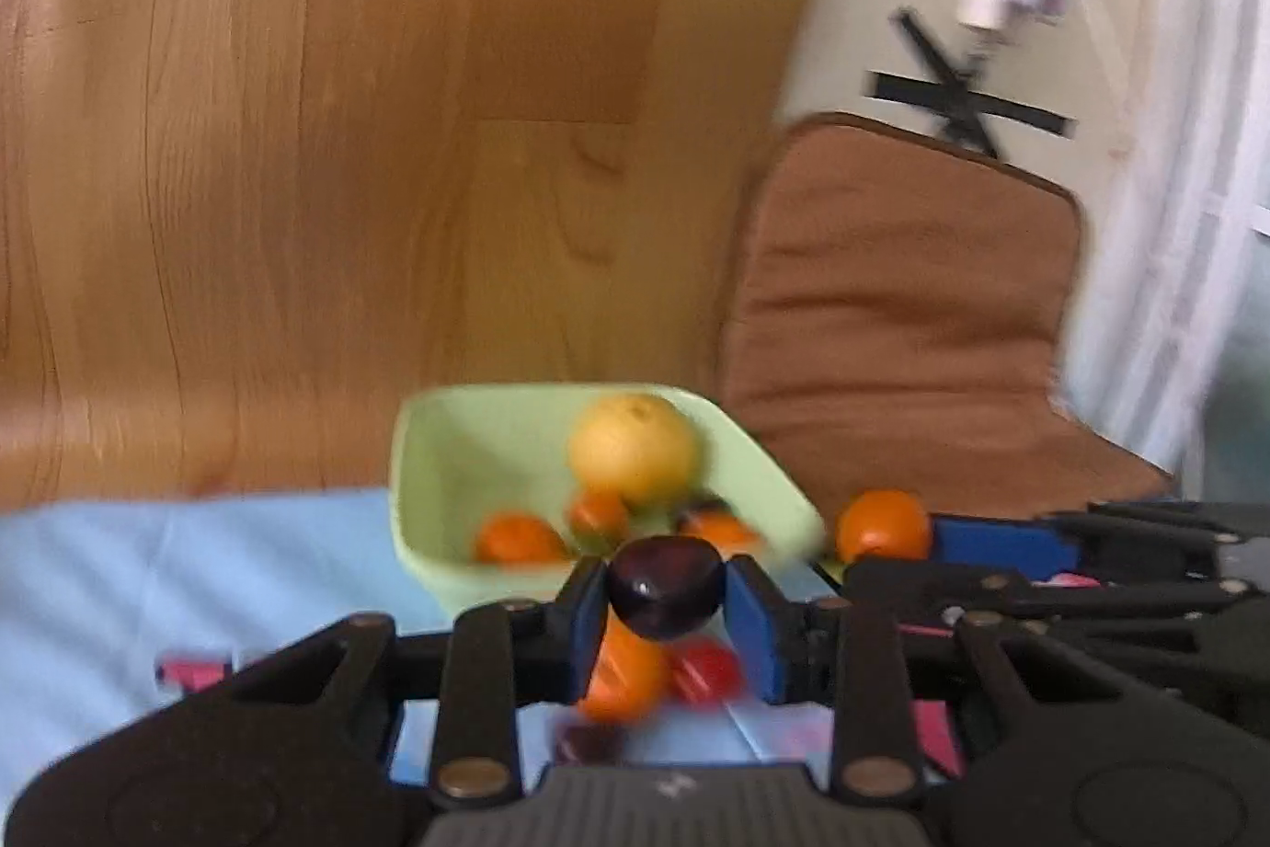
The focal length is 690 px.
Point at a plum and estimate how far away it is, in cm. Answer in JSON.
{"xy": [666, 591], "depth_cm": 14.4}
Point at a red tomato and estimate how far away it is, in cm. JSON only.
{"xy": [705, 671], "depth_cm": 23.6}
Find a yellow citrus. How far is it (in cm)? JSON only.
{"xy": [634, 449], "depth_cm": 33.3}
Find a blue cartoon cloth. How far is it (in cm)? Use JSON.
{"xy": [108, 573], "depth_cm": 23.5}
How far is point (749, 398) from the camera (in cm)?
45.0
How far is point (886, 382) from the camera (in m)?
0.490
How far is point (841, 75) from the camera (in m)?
0.392
